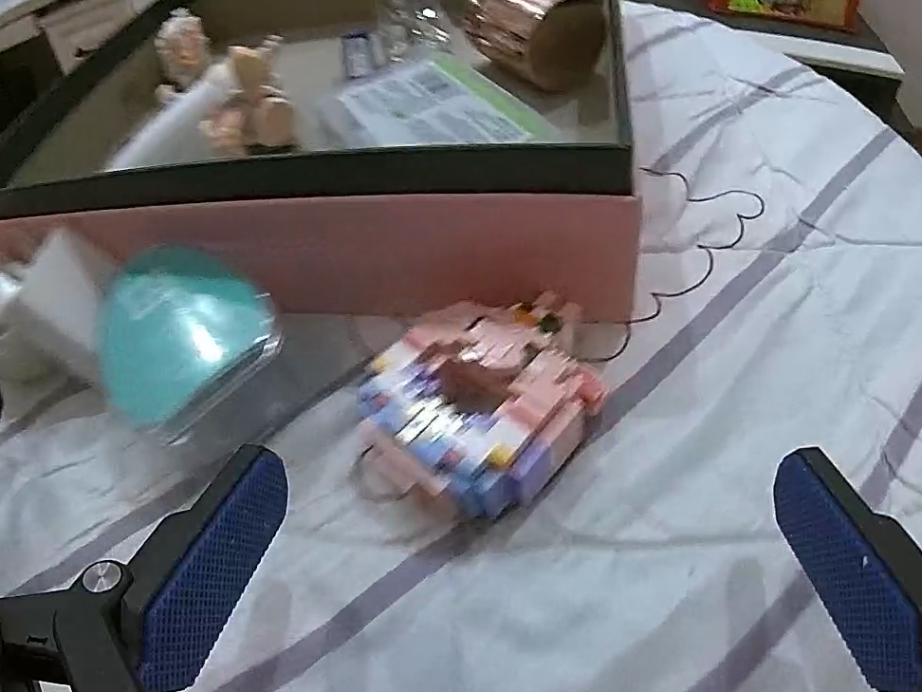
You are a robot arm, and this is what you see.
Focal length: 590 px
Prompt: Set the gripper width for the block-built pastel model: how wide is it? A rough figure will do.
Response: 56 mm

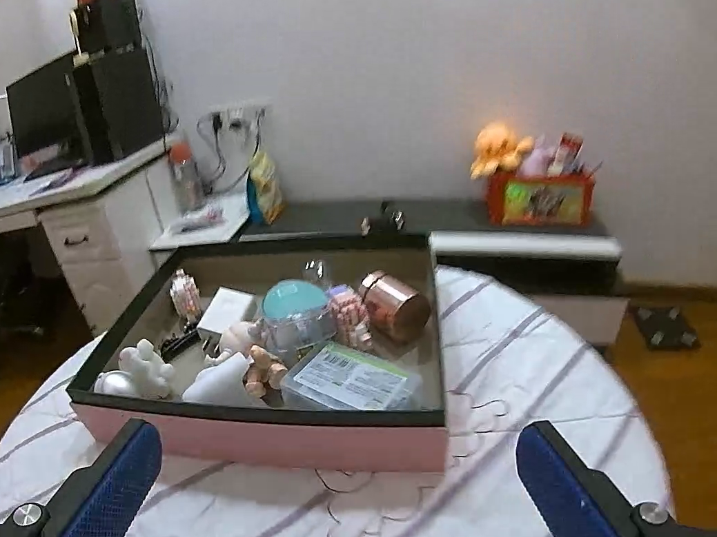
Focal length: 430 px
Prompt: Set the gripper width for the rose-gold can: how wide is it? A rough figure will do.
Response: 43 mm

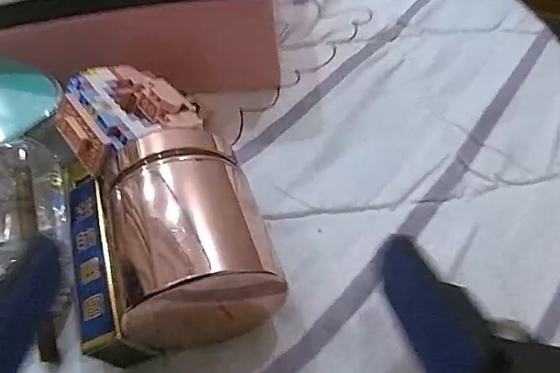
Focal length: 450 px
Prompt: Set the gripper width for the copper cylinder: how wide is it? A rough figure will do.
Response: 42 mm

